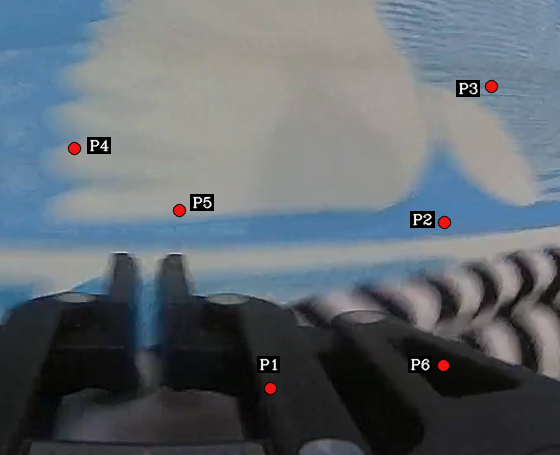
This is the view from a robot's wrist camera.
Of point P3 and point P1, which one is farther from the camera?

Point P3 is deeper.

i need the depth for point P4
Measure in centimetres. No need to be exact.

Roughly 19 centimeters from the viewpoint.

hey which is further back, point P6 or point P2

Point P2 is the more distant one.

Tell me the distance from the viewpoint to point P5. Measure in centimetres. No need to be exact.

That's 19 centimeters.

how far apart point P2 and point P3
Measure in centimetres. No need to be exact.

They're about 7 centimeters apart.

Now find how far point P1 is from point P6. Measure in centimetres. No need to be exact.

They're about 3 centimeters apart.

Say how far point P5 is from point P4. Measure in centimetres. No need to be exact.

Around 4 centimeters.

